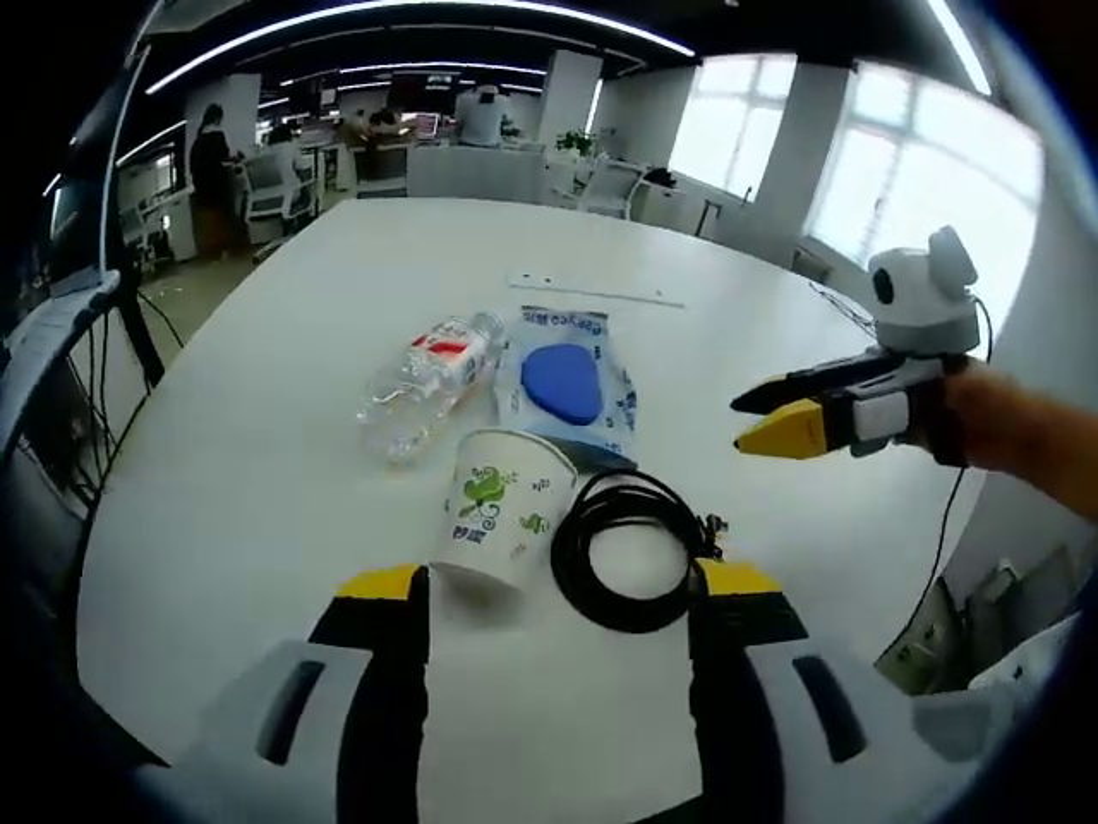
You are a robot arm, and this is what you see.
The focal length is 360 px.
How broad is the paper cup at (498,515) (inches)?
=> The paper cup at (498,515): about 2.3 inches.
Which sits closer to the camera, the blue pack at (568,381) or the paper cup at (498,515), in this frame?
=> The paper cup, by the look of it.
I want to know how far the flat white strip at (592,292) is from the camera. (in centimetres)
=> It's about 52.0 centimetres away.
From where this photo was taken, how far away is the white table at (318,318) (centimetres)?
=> Approximately 35.1 centimetres.
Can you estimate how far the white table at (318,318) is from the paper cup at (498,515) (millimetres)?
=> I get 353 millimetres.
